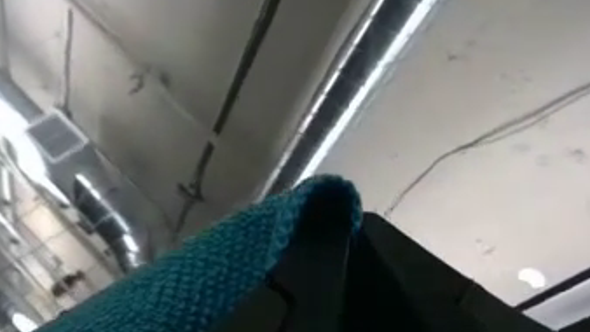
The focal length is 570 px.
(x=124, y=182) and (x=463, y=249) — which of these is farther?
(x=124, y=182)

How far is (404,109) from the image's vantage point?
6.886ft

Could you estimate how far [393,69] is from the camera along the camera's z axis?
181.1 centimetres

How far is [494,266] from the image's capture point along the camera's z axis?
2.28m

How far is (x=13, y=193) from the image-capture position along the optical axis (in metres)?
4.57

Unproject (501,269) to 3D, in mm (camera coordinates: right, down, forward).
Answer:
(825, 413, 2268)

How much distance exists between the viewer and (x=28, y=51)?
3.54 metres

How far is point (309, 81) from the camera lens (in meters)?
2.37

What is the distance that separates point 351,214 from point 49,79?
12.656ft

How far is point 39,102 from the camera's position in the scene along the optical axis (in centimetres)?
384.3

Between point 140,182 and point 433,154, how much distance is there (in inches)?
86.24

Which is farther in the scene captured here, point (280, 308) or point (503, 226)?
point (503, 226)

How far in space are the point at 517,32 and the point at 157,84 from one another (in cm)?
190.5

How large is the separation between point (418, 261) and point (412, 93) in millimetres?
2016

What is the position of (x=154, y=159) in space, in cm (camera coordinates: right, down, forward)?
(-85.2, -4.0, 344.0)

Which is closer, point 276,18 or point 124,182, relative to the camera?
point 276,18

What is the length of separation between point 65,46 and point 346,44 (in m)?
2.10

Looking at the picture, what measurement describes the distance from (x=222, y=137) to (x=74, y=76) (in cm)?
115.9

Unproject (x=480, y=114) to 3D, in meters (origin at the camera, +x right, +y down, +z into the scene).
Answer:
(0.636, -0.177, 1.922)

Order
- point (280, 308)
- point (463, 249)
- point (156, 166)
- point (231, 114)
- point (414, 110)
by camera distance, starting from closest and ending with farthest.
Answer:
point (280, 308) → point (414, 110) → point (463, 249) → point (231, 114) → point (156, 166)

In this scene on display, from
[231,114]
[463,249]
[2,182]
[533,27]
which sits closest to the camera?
[533,27]

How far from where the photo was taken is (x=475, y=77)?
1.85 metres

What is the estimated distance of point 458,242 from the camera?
2.32m
